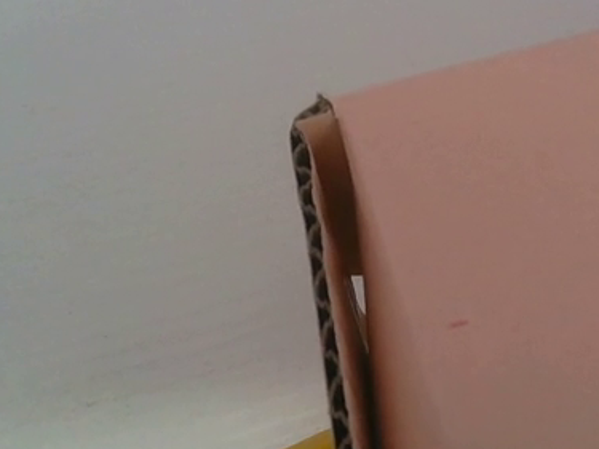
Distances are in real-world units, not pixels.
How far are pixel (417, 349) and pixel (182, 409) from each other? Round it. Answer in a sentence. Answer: The actual distance between pixel (417, 349) and pixel (182, 409) is close to 10 cm.
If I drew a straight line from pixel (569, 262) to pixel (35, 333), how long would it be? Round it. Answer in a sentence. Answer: The direct distance between pixel (569, 262) and pixel (35, 333) works out to 12 cm.
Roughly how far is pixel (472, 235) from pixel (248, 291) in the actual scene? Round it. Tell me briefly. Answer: Pixel (472, 235) and pixel (248, 291) sit about 9 cm from each other.
